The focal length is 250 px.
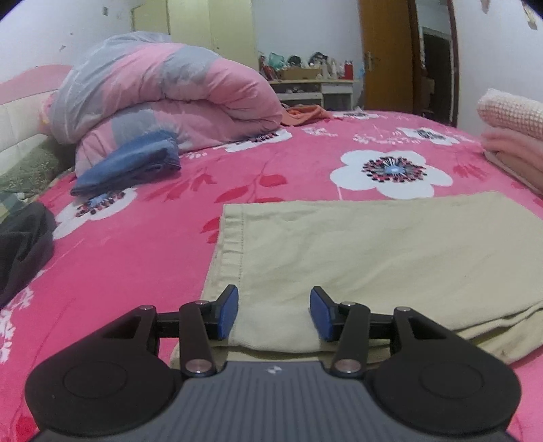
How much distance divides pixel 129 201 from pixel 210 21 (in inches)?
80.20

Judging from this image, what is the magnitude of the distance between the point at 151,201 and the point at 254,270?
0.315m

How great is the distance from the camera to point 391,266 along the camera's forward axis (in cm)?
18.9

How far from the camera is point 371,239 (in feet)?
0.722

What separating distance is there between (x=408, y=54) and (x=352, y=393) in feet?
9.846

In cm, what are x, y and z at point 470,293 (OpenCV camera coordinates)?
(14.8, 4.6, 14.4)

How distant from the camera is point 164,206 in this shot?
394 millimetres

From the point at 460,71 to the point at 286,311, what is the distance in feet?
7.833

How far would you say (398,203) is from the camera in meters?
0.280

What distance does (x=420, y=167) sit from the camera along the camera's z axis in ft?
1.457

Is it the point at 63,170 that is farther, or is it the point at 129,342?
the point at 63,170

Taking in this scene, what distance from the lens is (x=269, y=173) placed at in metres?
0.460

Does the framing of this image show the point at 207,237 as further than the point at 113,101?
No

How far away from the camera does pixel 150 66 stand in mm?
532

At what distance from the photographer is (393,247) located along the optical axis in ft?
0.689

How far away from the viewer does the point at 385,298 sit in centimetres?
16.3

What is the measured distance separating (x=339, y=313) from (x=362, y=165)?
1.386 feet

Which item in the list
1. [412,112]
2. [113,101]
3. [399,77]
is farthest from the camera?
[412,112]

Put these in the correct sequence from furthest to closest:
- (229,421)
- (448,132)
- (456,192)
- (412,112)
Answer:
(412,112) > (448,132) > (456,192) > (229,421)

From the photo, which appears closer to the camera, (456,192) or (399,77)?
(456,192)

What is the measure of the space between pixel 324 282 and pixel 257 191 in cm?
24.7

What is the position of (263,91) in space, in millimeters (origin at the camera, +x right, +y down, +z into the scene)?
(-27, -396, 633)

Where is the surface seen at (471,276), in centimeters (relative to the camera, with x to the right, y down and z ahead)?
(16.5, 3.6, 16.1)
